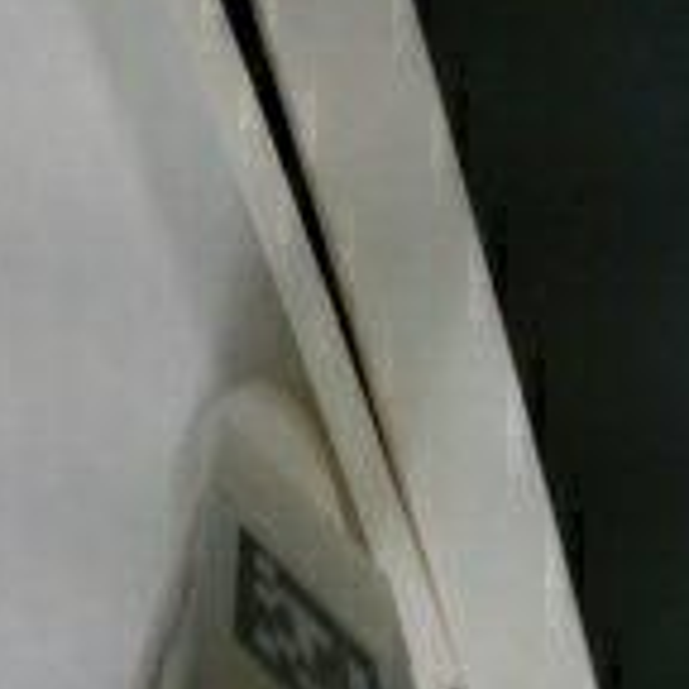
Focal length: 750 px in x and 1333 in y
**What's the camera depth reading for the point near (308, 629) in millimeters? Reply in plain English.**
As far as I can tell, the point near (308, 629) is 88 millimetres from the camera.

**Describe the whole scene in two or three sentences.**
A long off-white panel or frame edge runs diagonally across the view, split by a thin black gap that narrows toward the bottom. A plain pale grey surface lies to the left and a very dark area to the right. At the bottom, a pale rounded gripper finger with a black-and-white square-patterned marker is close to the edge.

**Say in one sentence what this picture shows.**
A blurry close-up of a gripper finger with a black-and-white marker next to a slanted off-white panel or frame edge with a dark gap in it.

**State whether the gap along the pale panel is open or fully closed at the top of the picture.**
Slightly open

**Report the depth value at the spot at (380, 471). Measure in millimeters. Reply in plain English.**
The spot at (380, 471) sits 124 millimetres from the camera.

